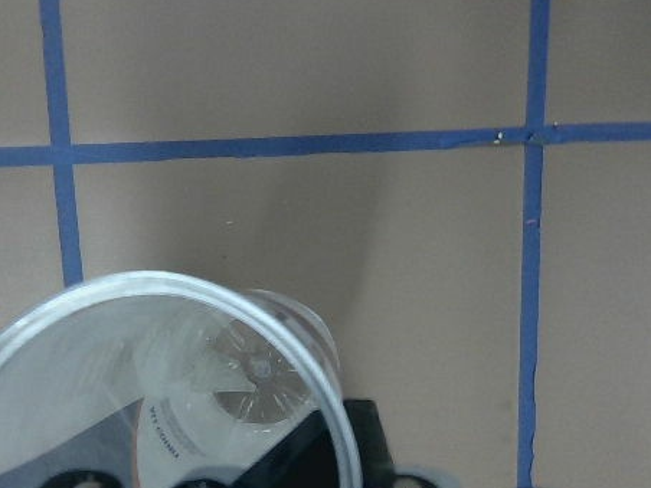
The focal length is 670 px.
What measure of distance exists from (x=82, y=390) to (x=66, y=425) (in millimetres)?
11

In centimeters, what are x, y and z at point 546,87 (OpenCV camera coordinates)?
(11.3, -8.1, 35.8)

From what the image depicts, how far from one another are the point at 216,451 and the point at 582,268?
22.7cm

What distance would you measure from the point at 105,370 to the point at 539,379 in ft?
0.84

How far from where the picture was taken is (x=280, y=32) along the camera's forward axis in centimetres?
34.0

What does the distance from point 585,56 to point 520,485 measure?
0.771 ft

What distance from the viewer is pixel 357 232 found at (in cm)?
35.5

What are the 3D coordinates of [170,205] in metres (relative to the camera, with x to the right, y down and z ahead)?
(-0.079, -0.020, 0.342)

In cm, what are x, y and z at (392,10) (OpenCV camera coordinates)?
(3.3, -11.6, 34.5)

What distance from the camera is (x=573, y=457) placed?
384 millimetres

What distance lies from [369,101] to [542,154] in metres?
0.10

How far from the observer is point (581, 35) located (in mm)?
358

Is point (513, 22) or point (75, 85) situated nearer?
point (75, 85)

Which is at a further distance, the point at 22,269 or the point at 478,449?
the point at 478,449

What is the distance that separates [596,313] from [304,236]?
0.17 metres

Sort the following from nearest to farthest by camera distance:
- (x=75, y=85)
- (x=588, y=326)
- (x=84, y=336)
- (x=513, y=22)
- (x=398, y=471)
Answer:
(x=398, y=471)
(x=84, y=336)
(x=75, y=85)
(x=513, y=22)
(x=588, y=326)

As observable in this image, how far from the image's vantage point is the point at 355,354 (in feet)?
1.19

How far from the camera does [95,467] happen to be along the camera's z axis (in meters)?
0.20

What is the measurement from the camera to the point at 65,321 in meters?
0.17

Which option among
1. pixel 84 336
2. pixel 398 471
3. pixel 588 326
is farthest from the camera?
pixel 588 326

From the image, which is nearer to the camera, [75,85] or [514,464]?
[75,85]

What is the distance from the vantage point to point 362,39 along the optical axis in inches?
13.57

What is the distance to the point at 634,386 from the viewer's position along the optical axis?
383mm
